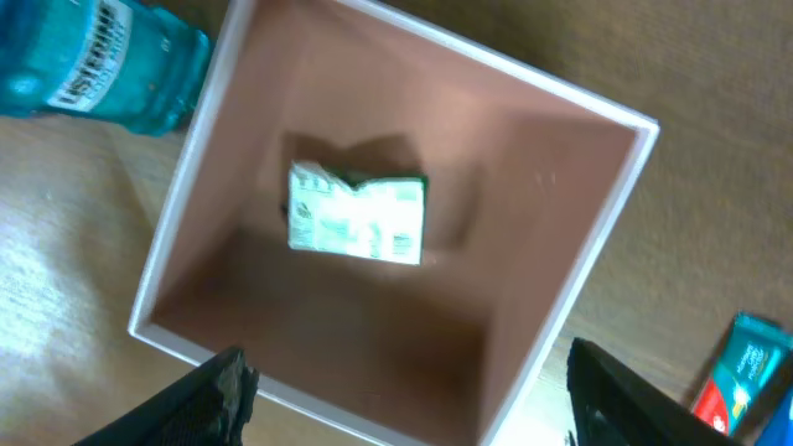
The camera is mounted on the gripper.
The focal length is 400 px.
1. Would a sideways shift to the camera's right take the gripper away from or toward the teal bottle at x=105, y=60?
Away from
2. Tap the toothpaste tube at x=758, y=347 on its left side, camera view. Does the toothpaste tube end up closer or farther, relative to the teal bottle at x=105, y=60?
Farther
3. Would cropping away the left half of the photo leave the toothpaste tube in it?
Yes
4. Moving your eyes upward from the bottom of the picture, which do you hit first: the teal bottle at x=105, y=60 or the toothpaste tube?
The toothpaste tube
